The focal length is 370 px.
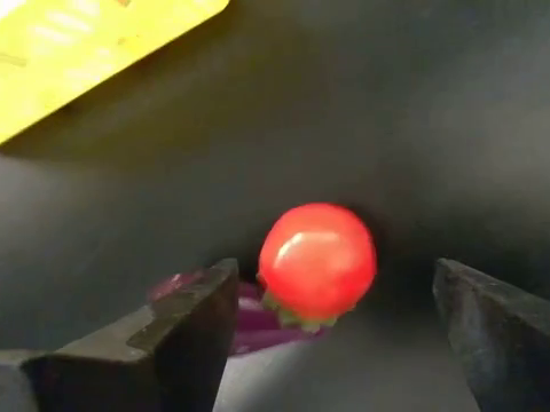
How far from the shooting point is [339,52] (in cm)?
11.8

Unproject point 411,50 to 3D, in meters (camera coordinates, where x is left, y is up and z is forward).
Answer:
(-0.042, 0.048, 0.111)

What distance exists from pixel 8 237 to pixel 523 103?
0.20 metres

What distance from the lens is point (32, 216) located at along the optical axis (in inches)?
6.33

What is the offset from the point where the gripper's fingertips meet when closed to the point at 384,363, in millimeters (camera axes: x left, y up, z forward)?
(-17, -31, 10)

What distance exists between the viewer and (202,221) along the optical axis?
0.447 feet

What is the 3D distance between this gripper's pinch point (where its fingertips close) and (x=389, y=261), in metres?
0.02

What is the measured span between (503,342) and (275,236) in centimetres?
5.7

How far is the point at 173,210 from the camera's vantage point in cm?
14.0

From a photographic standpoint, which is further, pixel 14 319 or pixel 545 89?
pixel 14 319

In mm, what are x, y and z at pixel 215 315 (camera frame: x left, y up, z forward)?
(13, -25, 86)

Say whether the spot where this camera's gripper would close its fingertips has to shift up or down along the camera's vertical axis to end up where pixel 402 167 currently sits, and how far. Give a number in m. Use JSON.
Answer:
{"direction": "up", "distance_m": 0.032}

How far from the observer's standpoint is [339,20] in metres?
0.12

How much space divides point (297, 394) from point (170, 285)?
0.06 meters

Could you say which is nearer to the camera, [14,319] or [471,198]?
[471,198]

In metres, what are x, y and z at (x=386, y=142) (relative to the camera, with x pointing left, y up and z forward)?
(-0.035, 0.020, 0.115)

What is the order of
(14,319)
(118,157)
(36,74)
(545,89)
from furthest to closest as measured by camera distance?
(14,319) > (118,157) > (36,74) > (545,89)

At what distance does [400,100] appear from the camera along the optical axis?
4.44 inches

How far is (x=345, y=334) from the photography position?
0.12m

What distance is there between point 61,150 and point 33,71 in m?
0.04

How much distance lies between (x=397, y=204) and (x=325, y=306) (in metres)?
0.04

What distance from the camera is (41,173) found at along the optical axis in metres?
0.16

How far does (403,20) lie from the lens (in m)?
0.11

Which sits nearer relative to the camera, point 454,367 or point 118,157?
point 454,367

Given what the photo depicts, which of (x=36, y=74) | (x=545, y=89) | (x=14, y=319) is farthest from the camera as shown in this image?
(x=14, y=319)

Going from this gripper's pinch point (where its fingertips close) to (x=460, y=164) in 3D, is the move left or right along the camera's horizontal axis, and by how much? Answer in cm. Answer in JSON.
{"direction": "right", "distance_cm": 3.7}

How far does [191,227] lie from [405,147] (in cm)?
7.9
